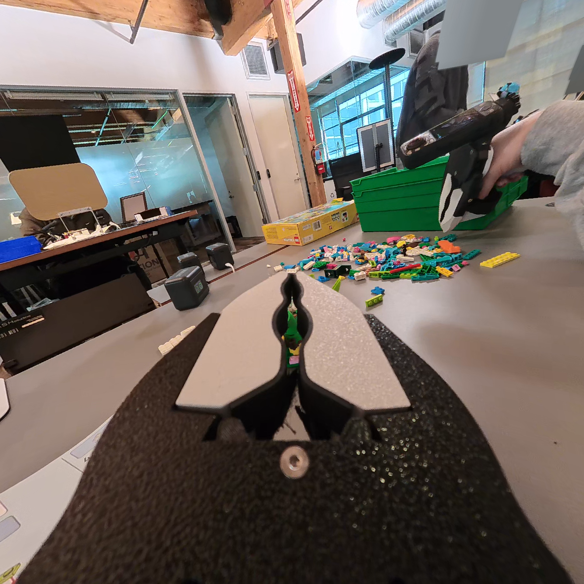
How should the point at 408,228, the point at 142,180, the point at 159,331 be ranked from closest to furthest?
1. the point at 159,331
2. the point at 408,228
3. the point at 142,180

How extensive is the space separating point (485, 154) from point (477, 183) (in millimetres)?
35

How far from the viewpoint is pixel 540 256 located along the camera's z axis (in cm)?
31.4

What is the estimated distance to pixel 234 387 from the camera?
6.8 centimetres

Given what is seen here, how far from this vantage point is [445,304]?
0.272 meters

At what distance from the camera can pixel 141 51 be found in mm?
3125

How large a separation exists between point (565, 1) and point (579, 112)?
266.00 inches

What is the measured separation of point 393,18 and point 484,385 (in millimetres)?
6192

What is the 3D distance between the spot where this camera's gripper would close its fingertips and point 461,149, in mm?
367

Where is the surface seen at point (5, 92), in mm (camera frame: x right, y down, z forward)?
(-2937, -2044, 2508)

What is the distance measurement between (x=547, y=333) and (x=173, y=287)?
18.80 inches

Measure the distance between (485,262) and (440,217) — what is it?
0.133 meters

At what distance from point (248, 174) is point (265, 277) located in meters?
4.703

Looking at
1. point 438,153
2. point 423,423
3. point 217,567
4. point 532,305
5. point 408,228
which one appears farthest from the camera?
point 408,228

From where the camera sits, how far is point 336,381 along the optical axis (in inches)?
2.76

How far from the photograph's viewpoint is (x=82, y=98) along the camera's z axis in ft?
9.501

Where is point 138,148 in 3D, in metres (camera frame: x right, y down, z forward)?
(-2.118, -1.972, 3.376)

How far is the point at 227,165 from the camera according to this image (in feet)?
15.548

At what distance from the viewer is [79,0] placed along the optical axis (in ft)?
8.667

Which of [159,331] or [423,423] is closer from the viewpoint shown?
[423,423]

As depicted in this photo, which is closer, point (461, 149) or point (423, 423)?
point (423, 423)

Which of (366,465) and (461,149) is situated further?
(461,149)

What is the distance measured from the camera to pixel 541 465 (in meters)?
0.127

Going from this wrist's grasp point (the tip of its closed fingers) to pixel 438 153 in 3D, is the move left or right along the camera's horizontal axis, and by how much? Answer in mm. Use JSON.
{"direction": "right", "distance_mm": 195}

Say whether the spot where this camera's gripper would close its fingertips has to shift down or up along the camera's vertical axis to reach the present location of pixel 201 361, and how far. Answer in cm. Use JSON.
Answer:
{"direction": "down", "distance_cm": 3.1}

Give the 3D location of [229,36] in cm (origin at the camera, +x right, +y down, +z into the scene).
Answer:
(-92.4, -376.1, 360.5)

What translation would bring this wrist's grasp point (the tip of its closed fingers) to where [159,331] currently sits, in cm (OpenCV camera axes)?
(-21.2, 7.3, 24.7)
